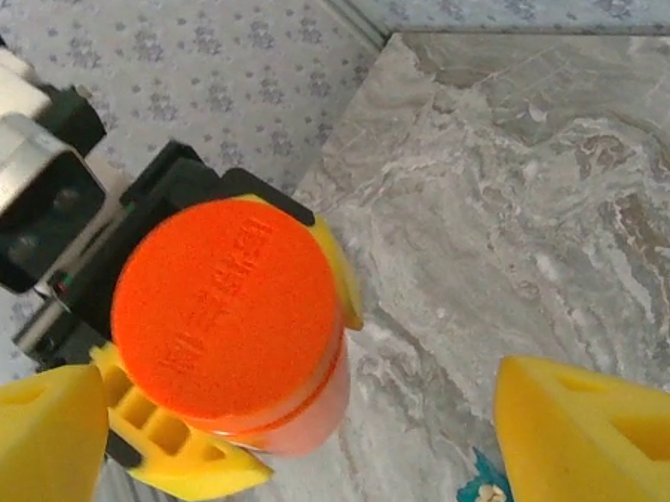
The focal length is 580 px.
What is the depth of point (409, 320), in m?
0.605
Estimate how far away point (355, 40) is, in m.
0.967
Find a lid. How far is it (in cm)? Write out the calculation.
Position in the image: (226, 309)
Opposite edges: (183, 212), (271, 419)
Size in the image = √((271 − 183)² + (419 − 212)²) = 225 px
True size ≈ 4.9 cm
Distance from the camera = focal length × true size / size in the image = 580 × 4.9 / 225 = 12.6 cm
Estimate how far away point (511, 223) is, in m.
0.573
